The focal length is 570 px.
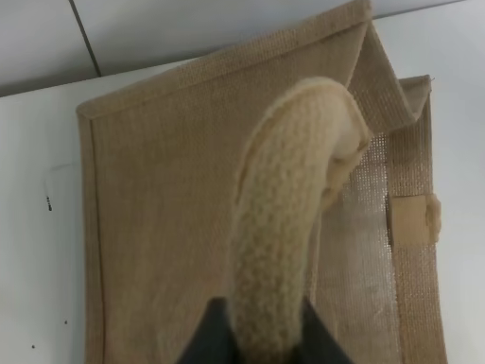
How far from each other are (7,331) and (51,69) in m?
0.224

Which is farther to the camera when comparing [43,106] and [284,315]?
[43,106]

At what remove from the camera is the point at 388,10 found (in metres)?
0.521

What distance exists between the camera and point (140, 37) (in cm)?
48.1

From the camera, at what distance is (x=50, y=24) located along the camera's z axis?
438 millimetres

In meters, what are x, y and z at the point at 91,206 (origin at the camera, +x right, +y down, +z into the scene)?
(-0.121, 0.020, 0.459)

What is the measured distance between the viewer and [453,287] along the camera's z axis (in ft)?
1.502

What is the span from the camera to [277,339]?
93mm

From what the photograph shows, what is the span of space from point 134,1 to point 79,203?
17.6 centimetres

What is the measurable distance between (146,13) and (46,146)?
0.497 feet

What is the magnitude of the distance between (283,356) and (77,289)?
1.360 feet

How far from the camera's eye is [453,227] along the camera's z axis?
1.549 ft

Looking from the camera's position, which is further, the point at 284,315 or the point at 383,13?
the point at 383,13

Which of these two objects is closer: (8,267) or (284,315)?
(284,315)

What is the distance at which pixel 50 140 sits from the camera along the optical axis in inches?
20.09

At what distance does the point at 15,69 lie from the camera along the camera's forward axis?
0.493 m

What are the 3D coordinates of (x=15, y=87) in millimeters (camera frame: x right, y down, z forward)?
(-204, -85, 522)
